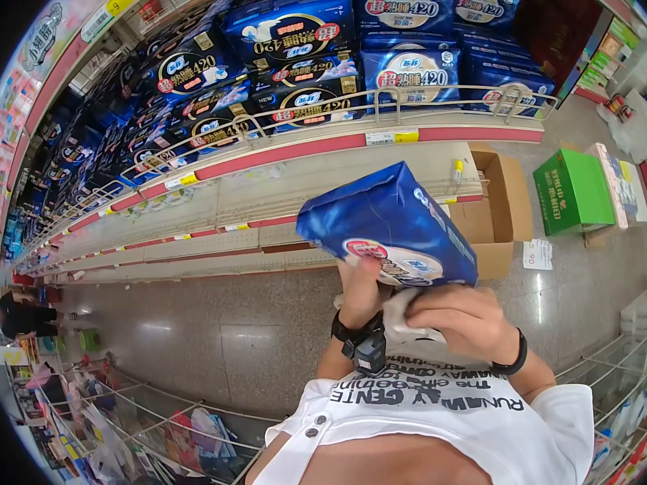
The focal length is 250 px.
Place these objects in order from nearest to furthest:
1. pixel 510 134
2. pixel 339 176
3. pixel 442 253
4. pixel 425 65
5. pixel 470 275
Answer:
pixel 442 253
pixel 470 275
pixel 425 65
pixel 510 134
pixel 339 176

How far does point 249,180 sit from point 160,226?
0.39 meters

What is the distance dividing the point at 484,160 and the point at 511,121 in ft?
4.00

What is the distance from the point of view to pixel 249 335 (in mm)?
1452

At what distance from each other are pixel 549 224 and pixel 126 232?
231.6cm

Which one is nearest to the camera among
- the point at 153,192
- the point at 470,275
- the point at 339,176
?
the point at 470,275

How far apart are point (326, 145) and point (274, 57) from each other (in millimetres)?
153

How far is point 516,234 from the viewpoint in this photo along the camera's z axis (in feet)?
3.37

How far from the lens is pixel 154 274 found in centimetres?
146.0

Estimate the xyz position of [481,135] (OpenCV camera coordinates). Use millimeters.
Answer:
(251, -174, 311)

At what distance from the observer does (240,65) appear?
26.7 centimetres

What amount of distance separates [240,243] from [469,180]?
0.89 m

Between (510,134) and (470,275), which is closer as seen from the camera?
(470,275)

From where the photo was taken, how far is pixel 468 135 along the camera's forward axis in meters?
0.31

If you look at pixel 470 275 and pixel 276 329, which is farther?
pixel 276 329

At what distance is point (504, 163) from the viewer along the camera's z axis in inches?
43.51

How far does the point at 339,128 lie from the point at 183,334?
1.76 metres

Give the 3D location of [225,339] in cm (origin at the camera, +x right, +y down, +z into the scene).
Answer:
(-64.9, 62.7, 144.4)

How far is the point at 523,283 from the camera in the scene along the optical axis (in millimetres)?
1188

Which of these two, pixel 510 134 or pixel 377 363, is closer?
pixel 377 363

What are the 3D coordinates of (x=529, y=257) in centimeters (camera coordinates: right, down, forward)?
(134.3, 10.2, 121.0)

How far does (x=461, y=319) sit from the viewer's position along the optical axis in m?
0.17

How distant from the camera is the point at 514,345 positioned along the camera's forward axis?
196 mm
